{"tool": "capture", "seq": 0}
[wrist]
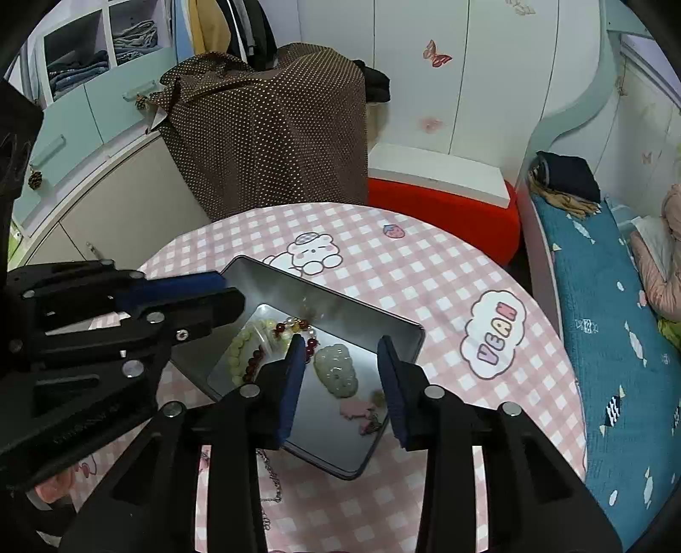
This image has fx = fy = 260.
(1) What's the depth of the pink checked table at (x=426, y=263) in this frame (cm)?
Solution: 25.7 cm
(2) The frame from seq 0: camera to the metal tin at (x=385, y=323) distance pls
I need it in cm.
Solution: 15.6 cm
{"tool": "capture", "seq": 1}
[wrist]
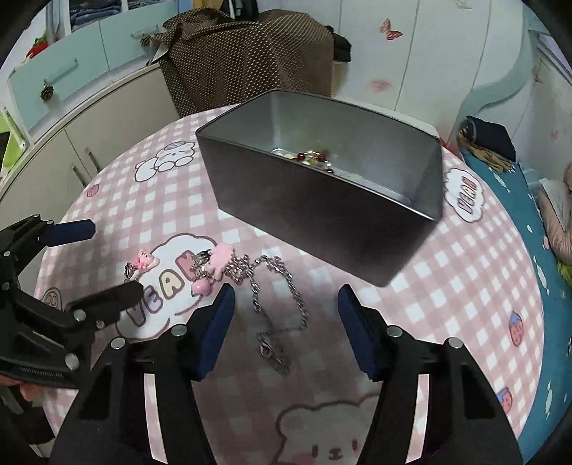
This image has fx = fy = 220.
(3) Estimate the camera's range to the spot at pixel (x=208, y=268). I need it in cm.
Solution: 13.1 cm
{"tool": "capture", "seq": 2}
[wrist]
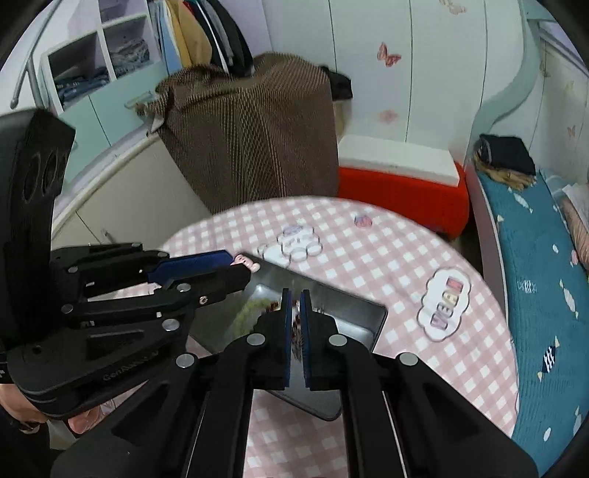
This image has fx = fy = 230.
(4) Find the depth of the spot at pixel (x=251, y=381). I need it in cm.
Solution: 6.5 cm
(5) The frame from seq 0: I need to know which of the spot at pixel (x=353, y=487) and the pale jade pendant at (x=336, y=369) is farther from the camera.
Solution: The pale jade pendant at (x=336, y=369)
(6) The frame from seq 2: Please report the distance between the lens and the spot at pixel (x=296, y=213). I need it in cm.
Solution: 33.5 cm
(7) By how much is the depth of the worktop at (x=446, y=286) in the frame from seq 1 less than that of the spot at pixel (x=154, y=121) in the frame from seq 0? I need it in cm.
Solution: 44.4 cm
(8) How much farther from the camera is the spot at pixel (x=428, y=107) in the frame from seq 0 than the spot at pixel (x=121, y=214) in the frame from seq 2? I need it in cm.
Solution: 33.2 cm
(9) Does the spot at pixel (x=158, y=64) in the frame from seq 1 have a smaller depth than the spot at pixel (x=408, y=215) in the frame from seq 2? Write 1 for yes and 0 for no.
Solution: 1
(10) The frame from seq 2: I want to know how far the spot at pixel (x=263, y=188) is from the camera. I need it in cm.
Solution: 67.6 cm
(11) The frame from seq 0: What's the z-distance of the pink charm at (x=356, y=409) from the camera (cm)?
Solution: 17.1 cm
